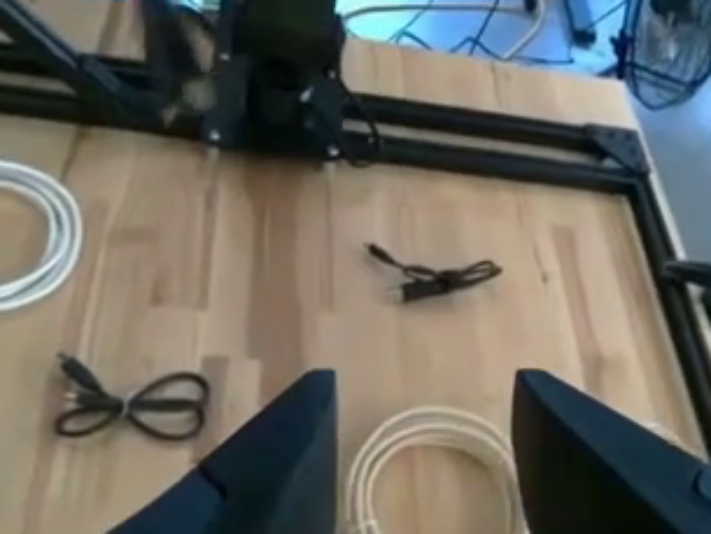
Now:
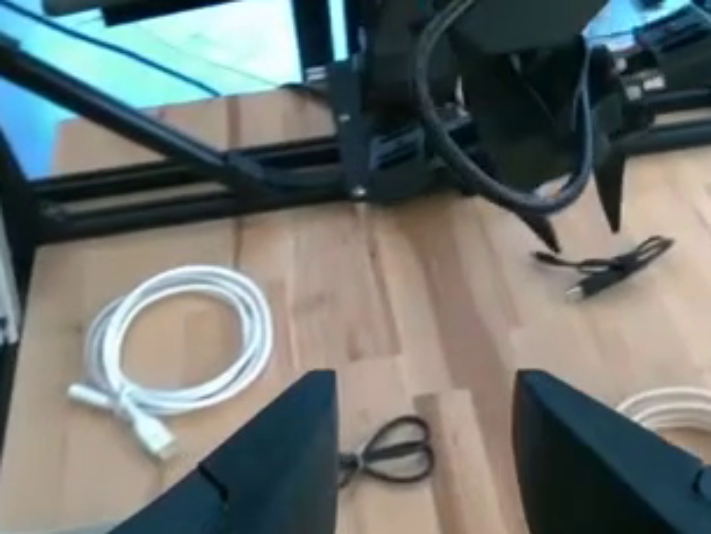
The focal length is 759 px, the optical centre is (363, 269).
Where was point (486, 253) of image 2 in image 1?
[323, 233]
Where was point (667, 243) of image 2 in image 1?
[497, 270]
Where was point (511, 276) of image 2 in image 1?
[340, 262]
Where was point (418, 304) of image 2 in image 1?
[239, 265]
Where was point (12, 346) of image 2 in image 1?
out of view
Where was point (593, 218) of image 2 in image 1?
[435, 226]
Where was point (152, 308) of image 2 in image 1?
out of view
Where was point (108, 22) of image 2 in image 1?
out of view
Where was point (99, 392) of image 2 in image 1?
out of view
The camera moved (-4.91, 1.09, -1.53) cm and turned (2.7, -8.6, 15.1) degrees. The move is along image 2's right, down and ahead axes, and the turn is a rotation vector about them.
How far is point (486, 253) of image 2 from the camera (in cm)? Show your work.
In image 1: (323, 233)
Lens distortion: small
Corrected for the turn = (323, 233) rotated by (-2.7, 8.6, -15.1) degrees = (433, 265)
Disparity in x = 433 − 486 = -53 px
Pixels from centre = 433 − 363 = 70 px
Depth = (focal length × move right − pixels from centre × move ahead) ÷ disparity = (759 × (-4.91) − 70 × (-1.53)) ÷ (-53) = (-3726.69 − (-107.1)) ÷ (-53) = -3619.59 ÷ (-53) = 68.3 cm
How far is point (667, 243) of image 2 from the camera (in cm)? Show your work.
In image 1: (497, 270)
Lens distortion: small
Corrected for the turn = (497, 270) rotated by (-2.7, 8.6, -15.1) degrees = (617, 255)
Disparity in x = 617 − 667 = -50 px
Pixels from centre = 617 − 363 = 254 px
Depth = (focal length × move right − pixels from centre × move ahead) ÷ disparity = (759 × (-4.91) − 254 × (-1.53)) ÷ (-50) = (-3726.69 − (-388.62)) ÷ (-50) = -3338.07 ÷ (-50) = 66.8 cm
